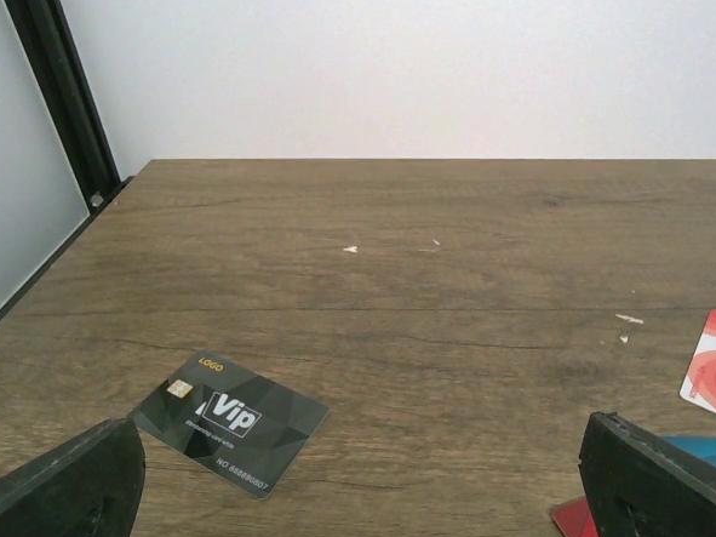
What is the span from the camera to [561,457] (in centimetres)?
20.9

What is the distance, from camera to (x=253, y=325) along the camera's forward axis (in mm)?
285

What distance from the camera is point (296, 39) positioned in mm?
424

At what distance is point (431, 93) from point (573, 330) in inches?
10.59

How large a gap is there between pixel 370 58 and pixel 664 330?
0.322 meters

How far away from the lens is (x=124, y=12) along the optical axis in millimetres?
417

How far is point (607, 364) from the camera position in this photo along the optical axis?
0.834ft

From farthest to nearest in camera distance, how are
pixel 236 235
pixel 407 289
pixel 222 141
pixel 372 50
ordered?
pixel 222 141, pixel 372 50, pixel 236 235, pixel 407 289

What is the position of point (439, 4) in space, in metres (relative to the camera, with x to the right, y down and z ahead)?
(0.069, -0.225, 0.403)

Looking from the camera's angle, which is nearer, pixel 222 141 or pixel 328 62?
pixel 328 62

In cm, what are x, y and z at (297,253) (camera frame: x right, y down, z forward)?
(-4.4, -1.0, 34.6)

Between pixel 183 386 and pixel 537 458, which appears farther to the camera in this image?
pixel 183 386

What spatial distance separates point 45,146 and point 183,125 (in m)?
0.122

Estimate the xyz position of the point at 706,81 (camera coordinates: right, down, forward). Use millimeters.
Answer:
(319, -171, 431)

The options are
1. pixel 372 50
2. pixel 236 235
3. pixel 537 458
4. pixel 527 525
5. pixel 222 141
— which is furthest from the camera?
pixel 222 141

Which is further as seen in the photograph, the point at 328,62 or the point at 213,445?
the point at 328,62

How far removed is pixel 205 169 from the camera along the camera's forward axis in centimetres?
47.2

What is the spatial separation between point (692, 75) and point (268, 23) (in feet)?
1.265

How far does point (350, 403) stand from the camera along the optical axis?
0.237m

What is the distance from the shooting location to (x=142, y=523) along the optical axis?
0.189 meters

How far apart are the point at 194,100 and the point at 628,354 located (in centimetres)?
42.3

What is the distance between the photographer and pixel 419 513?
0.626 feet

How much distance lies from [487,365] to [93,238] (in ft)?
1.012
